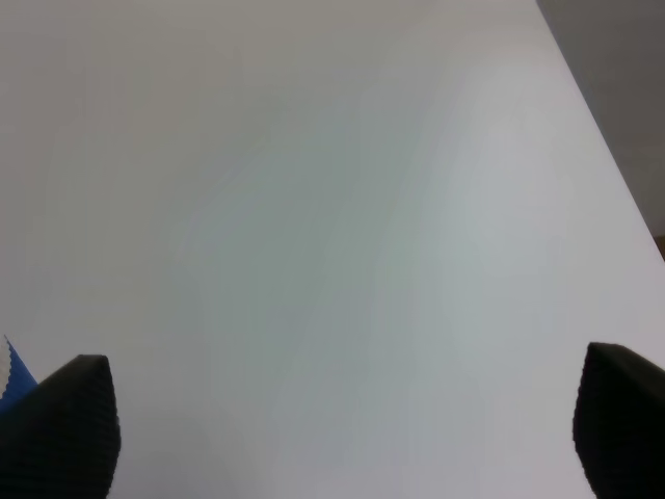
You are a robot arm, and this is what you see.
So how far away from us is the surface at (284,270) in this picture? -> 40.0 cm
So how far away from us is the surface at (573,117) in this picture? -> 48.5 cm
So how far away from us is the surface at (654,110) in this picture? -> 90.4 cm
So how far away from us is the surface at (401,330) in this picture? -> 37.6 cm
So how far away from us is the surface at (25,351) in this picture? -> 36.4 cm
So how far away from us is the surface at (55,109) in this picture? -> 48.4 cm
